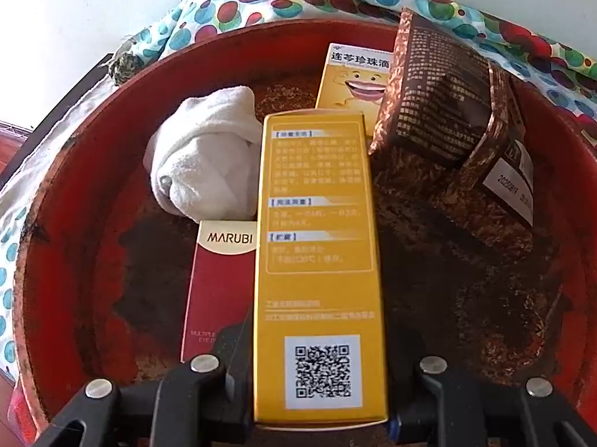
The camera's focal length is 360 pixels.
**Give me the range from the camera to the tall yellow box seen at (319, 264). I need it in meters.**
0.084 meters

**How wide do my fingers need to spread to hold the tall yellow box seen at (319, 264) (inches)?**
1.2 inches

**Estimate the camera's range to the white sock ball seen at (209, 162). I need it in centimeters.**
14.5 centimeters

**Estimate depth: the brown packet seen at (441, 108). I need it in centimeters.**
14.5 centimeters

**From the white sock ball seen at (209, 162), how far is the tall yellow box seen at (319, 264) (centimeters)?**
8.2 centimeters

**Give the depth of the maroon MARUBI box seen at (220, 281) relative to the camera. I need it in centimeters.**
13.2 centimeters

